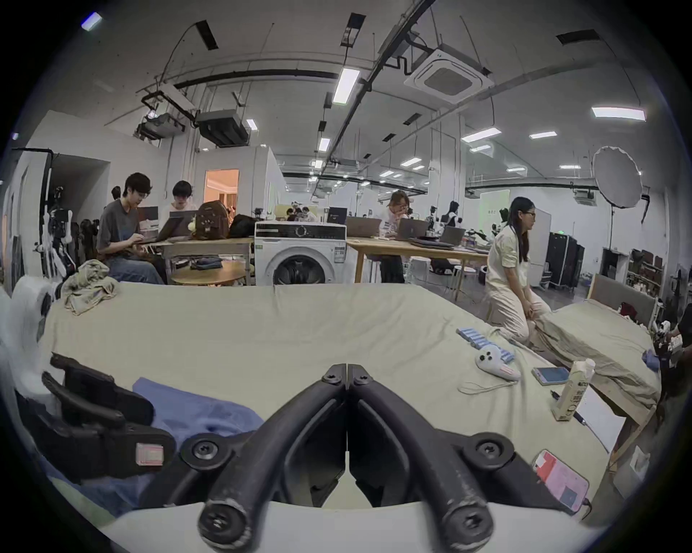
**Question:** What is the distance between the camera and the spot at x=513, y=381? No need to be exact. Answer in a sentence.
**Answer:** The distance from the camera to the spot at x=513, y=381 is 33 centimeters.

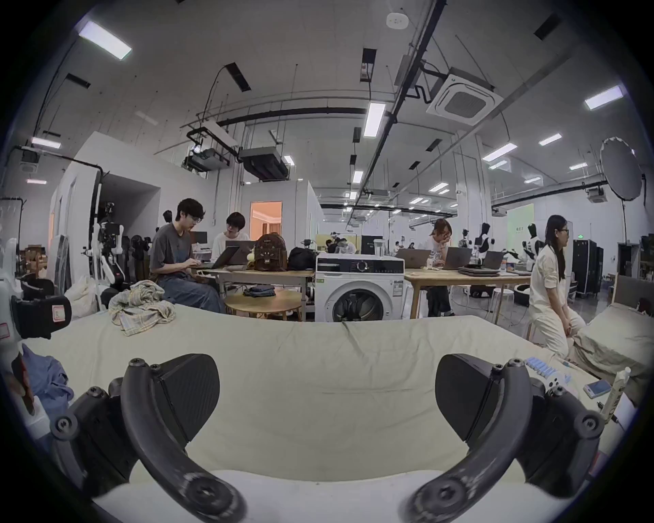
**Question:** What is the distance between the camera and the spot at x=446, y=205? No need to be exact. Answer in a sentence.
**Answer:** The distance from the camera to the spot at x=446, y=205 is 724 centimeters.

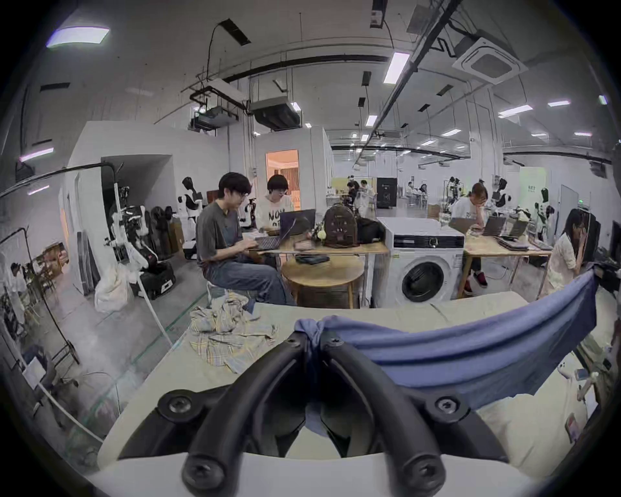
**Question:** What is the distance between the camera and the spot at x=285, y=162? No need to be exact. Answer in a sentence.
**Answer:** The distance from the camera to the spot at x=285, y=162 is 562 centimeters.

